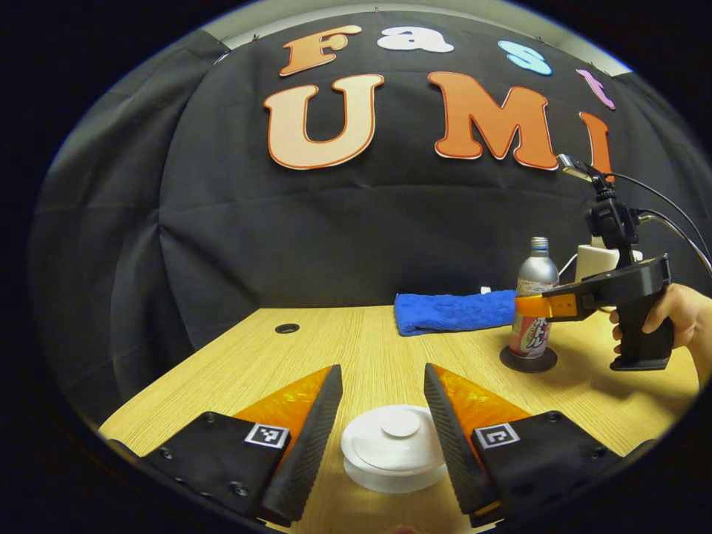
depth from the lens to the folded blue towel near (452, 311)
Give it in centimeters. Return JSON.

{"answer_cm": 44.3}

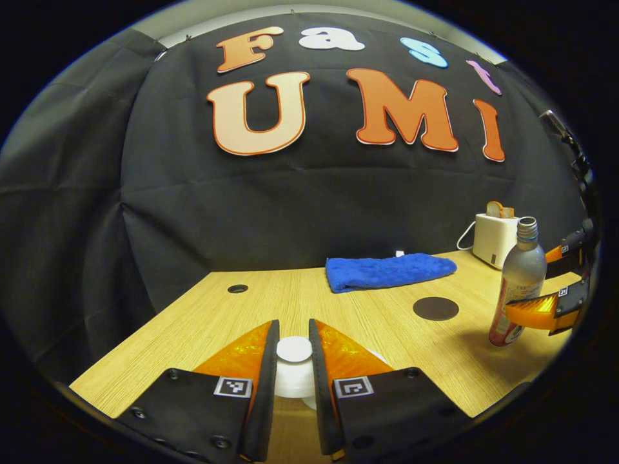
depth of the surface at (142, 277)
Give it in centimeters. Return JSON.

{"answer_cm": 52.2}

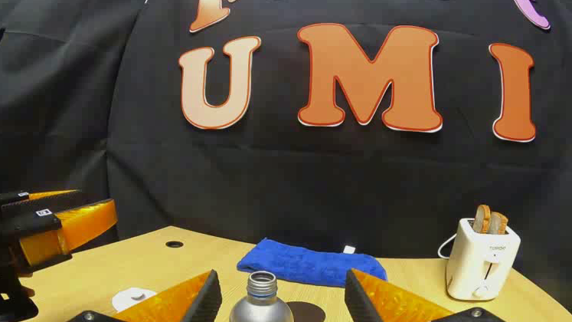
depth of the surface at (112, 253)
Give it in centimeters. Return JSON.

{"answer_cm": 49.1}

